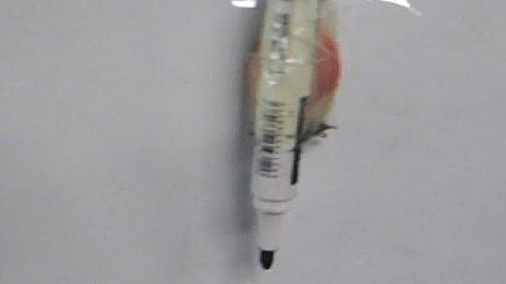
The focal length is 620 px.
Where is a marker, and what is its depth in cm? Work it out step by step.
Pixel: (288, 47)
Endpoints: (258, 68), (315, 75)
Apparent span = √((315 - 258)² + (75 - 68)²) = 57 px
Actual span ≈ 1.7 cm
Depth = focal length × actual span / apparent span = 620 × 1.7 / 57 = 18.5 cm
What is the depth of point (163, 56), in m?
0.202
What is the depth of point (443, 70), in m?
0.211
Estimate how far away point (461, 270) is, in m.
0.232
